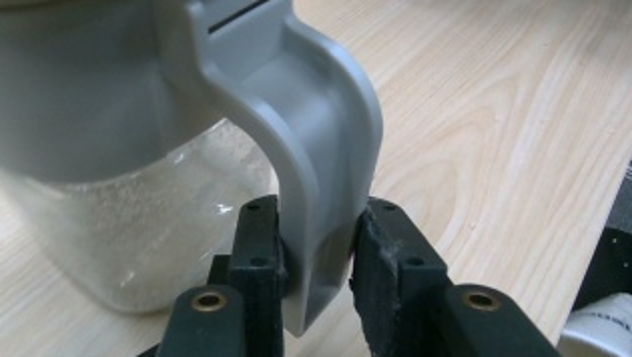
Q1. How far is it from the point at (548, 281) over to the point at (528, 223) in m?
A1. approximately 0.025 metres

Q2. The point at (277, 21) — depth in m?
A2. approximately 0.078 metres

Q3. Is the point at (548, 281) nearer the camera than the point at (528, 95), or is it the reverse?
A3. the point at (548, 281)

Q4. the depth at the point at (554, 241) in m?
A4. approximately 0.174 metres

